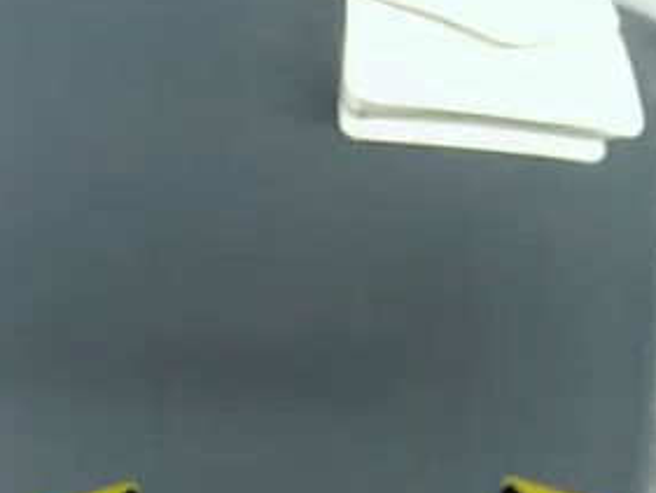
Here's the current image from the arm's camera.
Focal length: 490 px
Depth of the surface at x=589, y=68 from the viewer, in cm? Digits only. 28.0
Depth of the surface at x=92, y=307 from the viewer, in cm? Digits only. 31.6
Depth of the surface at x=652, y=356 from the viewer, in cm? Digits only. 32.1
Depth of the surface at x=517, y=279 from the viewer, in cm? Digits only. 32.5
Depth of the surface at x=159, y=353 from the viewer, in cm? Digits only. 31.4
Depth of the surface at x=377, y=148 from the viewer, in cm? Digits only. 33.3
